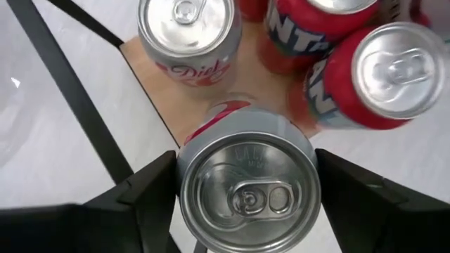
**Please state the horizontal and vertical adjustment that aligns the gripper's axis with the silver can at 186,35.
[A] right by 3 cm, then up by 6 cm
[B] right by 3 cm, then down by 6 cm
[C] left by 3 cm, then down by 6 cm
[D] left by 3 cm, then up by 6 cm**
[D]

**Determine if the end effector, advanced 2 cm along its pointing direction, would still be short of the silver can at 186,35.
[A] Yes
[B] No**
[A]

